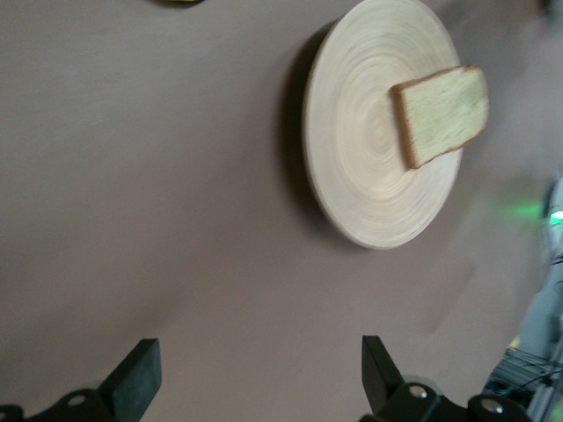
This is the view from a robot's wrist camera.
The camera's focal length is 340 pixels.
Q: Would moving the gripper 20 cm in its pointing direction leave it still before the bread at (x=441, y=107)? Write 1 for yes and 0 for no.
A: 1
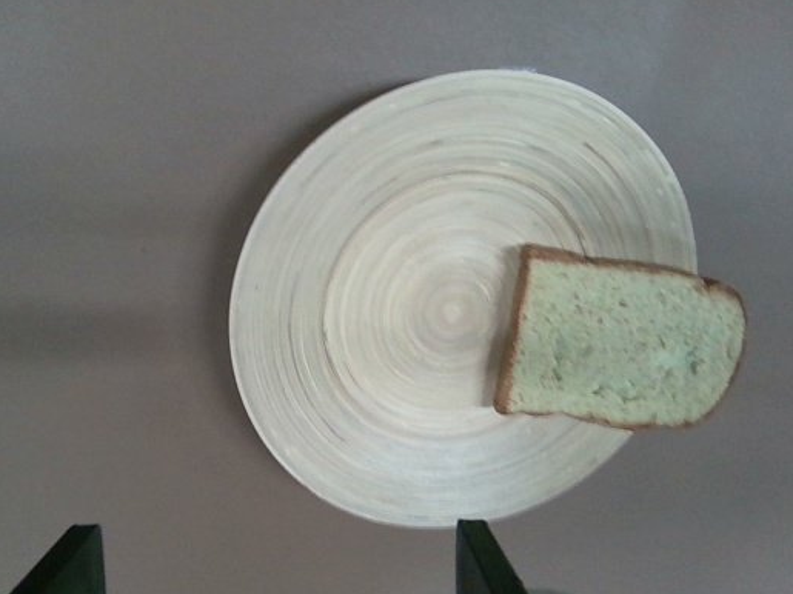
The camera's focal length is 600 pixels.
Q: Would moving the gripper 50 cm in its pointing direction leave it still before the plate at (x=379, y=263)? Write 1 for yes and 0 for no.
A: 0
